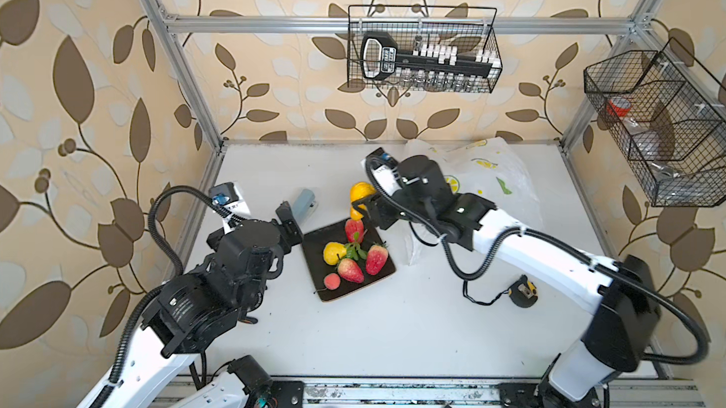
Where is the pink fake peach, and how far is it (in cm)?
(332, 281), 88.6 cm
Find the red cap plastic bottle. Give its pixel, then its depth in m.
(641, 137), 0.713 m
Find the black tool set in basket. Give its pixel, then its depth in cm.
(381, 59), 86.1 cm
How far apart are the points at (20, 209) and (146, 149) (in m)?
0.352
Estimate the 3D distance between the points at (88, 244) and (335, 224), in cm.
54.6
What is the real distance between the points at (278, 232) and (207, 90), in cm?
80.7
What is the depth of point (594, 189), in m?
1.156
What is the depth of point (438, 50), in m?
0.826
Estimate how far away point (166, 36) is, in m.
0.943
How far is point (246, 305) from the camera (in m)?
0.486
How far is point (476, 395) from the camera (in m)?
0.768
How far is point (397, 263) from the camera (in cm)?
94.4
